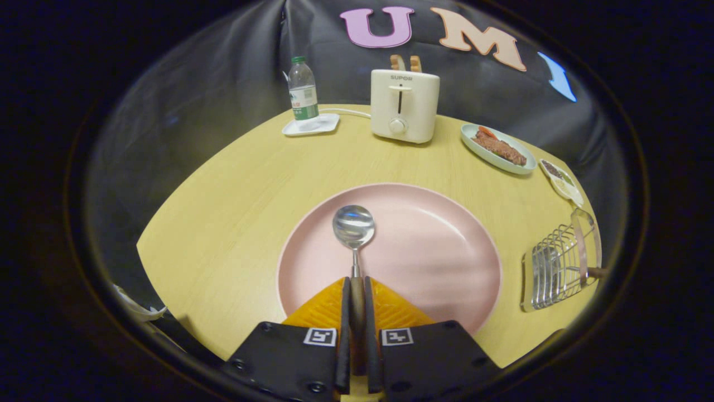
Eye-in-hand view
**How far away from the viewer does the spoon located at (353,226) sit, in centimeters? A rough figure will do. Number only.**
18

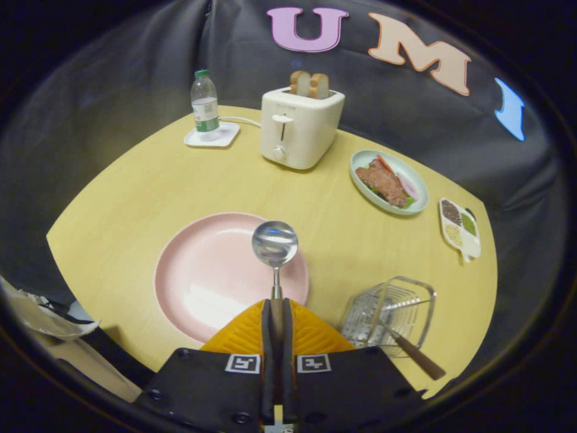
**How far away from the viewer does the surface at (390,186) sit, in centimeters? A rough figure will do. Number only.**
35

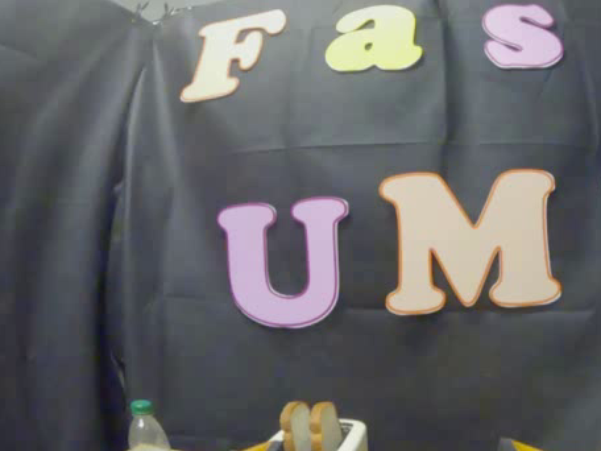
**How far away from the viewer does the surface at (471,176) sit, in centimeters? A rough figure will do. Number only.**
83

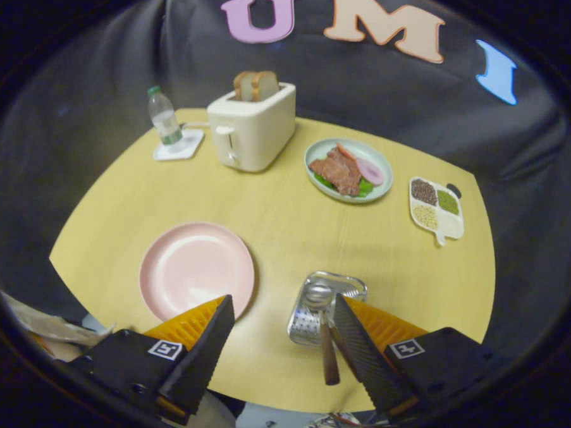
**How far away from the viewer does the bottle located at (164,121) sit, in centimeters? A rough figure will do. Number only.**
40

